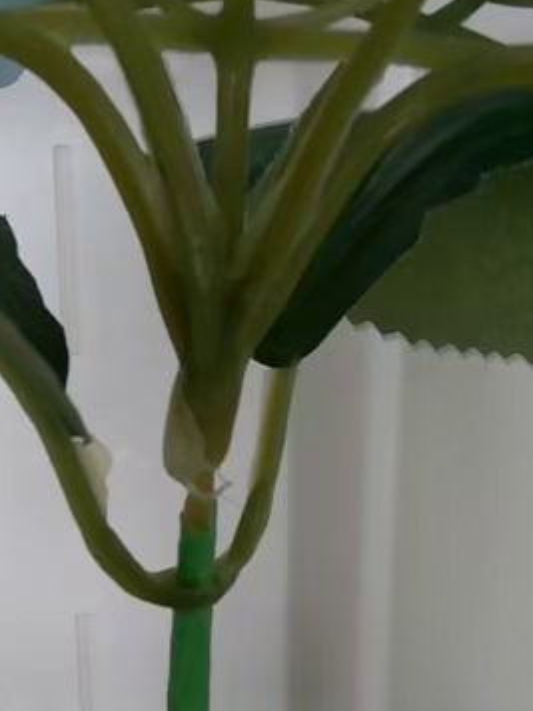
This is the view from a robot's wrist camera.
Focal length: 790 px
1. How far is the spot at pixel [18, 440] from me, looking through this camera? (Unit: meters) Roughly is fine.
0.29 m.
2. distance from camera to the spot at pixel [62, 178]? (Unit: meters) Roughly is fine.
0.29 m.
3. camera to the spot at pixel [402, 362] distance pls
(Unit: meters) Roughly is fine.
0.33 m.
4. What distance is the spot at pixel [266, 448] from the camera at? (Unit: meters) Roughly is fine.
0.31 m.
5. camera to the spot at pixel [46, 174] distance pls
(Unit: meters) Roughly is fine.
0.29 m.
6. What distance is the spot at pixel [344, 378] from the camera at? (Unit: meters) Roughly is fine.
0.33 m.
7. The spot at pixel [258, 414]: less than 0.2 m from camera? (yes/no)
No.
